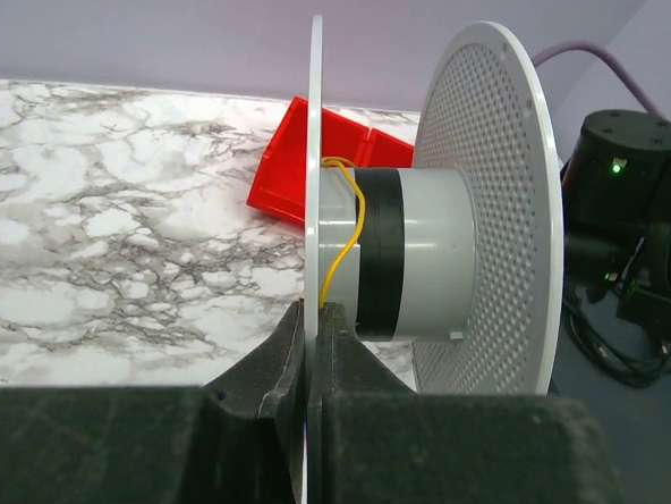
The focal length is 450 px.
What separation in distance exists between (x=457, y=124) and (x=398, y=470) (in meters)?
0.170

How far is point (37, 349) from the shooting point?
43.0cm

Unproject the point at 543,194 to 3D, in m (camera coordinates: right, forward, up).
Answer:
(0.056, 0.119, 0.015)

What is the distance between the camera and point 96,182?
55.9 centimetres

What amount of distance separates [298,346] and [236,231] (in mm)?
494

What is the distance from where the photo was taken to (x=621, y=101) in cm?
83.9

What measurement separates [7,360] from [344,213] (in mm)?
418

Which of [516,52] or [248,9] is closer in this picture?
[516,52]

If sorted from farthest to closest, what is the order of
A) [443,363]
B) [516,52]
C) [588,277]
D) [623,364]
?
[623,364] > [588,277] > [443,363] > [516,52]

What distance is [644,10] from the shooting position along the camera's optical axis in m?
0.792

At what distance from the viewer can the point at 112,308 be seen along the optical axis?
0.475m

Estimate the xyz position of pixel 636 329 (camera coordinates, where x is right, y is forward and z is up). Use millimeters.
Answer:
(433, 628, -112)

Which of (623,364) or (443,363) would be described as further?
(623,364)

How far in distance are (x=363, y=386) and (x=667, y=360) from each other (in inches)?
27.13

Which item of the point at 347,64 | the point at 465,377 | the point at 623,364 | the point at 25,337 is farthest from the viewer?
the point at 347,64

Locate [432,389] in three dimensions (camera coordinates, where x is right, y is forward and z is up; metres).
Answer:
(0.044, 0.198, -0.062)

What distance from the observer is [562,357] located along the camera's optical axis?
22.16 inches

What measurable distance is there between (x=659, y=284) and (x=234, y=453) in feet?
1.044

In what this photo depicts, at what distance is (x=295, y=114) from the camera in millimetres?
634

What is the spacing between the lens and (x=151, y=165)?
0.599m

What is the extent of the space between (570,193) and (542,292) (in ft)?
0.667

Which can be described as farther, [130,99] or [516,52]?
[130,99]

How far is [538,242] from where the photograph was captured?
122mm
